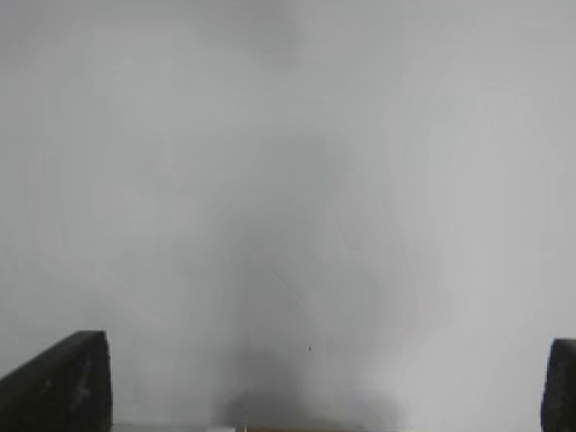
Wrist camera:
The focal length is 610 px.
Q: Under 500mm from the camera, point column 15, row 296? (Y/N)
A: Y
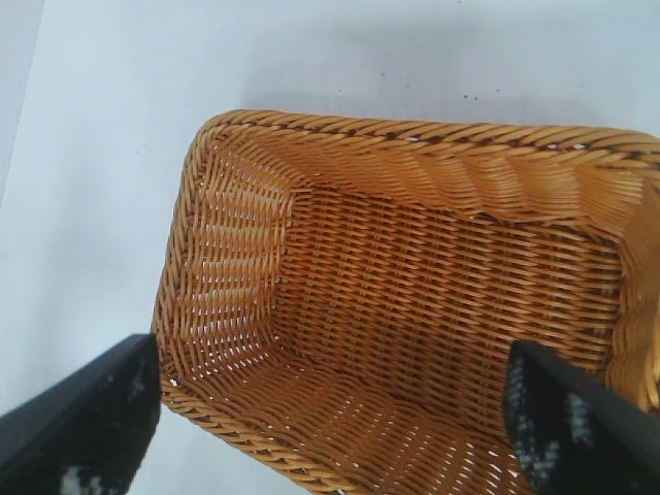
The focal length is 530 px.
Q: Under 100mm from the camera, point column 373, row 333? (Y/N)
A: N
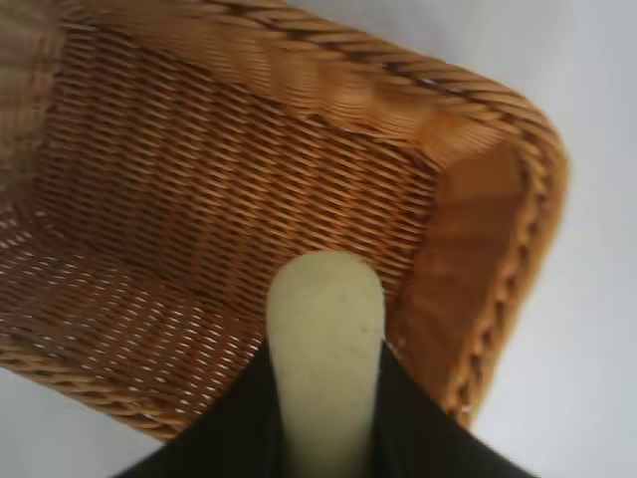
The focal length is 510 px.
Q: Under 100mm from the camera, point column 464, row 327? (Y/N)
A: N
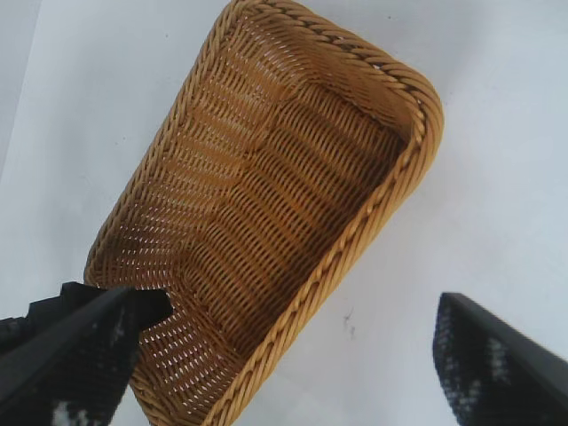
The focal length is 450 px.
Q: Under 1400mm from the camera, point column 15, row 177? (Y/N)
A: Y
